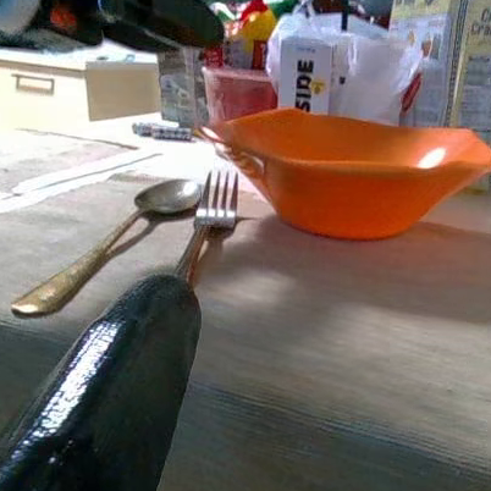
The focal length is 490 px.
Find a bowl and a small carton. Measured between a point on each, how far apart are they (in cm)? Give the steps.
Bowl: pixel (315, 164), depth: about 23.7 cm
Small carton: pixel (304, 59), depth: about 40.9 cm
Gap in the image plane: about 12.7 cm
Depth gap = 40.9 - 23.7 = 17.2 cm
Total distance = sqrt(gap in the image plane^2 + depth gap^2) = sqrt(12.7^2 + 17.2^2) = 21.4 cm
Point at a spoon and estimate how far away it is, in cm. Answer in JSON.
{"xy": [171, 197], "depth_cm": 33.2}
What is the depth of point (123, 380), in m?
0.067
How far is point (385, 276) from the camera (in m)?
0.254
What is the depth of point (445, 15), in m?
0.395
